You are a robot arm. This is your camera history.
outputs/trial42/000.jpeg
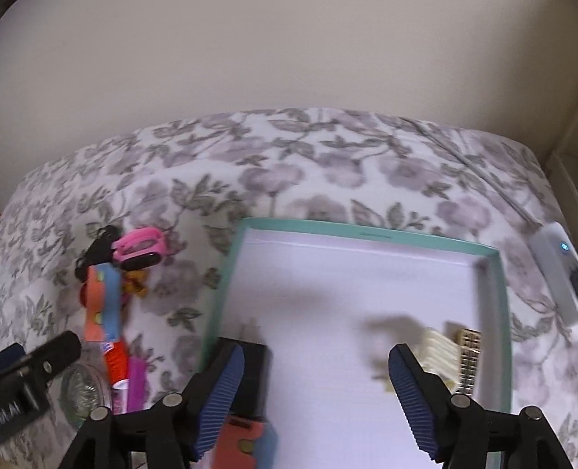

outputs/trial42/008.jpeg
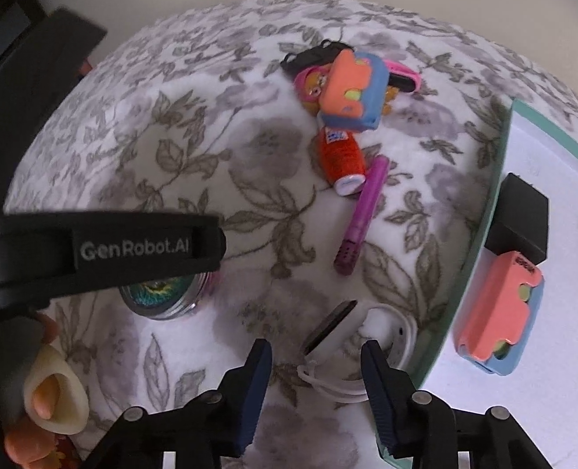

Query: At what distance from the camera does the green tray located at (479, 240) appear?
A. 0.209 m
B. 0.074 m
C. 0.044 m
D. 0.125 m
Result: D. 0.125 m
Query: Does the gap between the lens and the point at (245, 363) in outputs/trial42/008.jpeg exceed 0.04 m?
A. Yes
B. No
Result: A. Yes
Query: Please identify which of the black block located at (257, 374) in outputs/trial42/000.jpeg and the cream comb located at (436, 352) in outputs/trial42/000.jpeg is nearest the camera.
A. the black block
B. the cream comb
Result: B. the cream comb
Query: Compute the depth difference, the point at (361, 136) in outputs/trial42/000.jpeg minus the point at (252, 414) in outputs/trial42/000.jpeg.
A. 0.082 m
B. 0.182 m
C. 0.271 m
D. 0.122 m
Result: B. 0.182 m
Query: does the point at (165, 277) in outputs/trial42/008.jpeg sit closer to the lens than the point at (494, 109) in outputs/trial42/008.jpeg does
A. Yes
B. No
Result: A. Yes
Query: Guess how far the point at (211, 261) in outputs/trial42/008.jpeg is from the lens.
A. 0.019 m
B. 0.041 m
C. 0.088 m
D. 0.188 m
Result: C. 0.088 m
